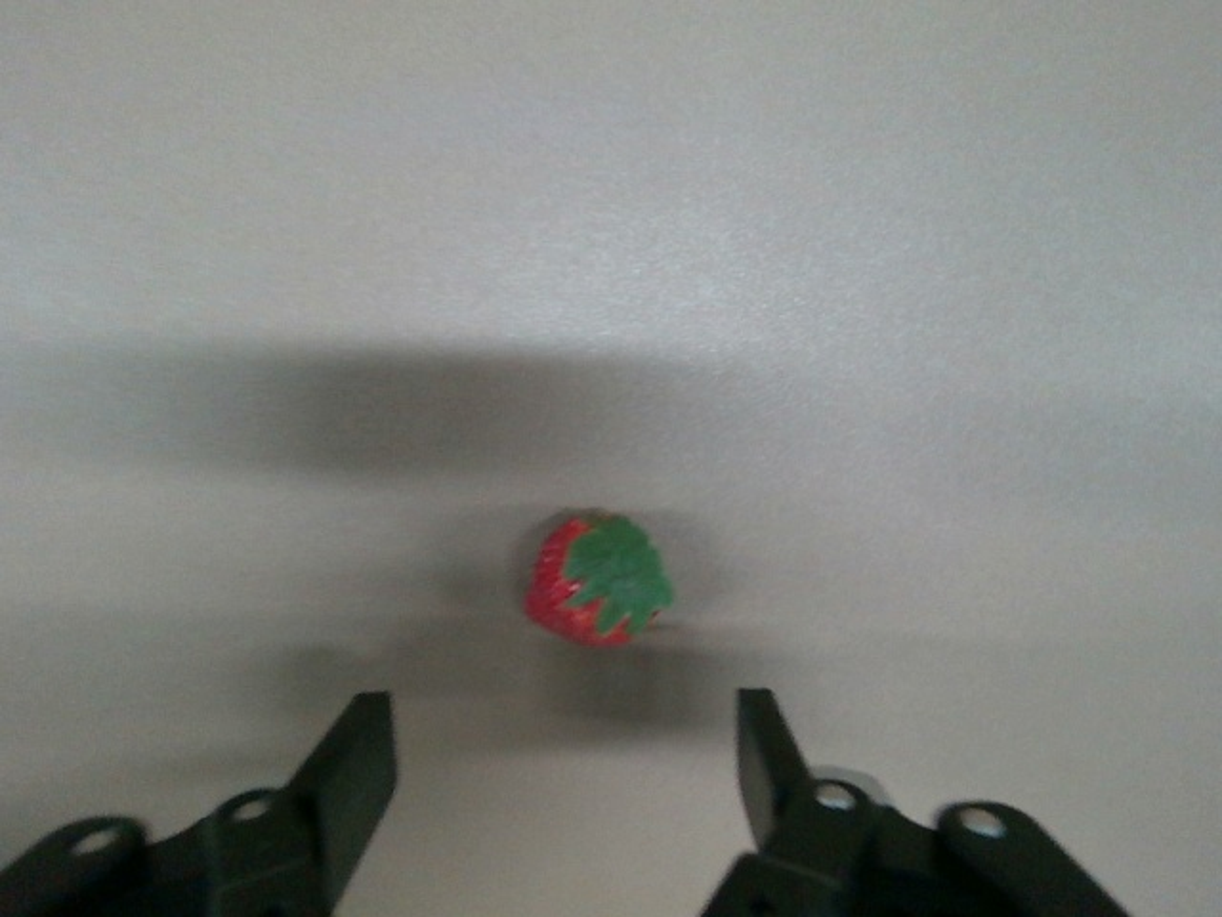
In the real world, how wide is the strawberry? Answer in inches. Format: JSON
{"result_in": 1.2}

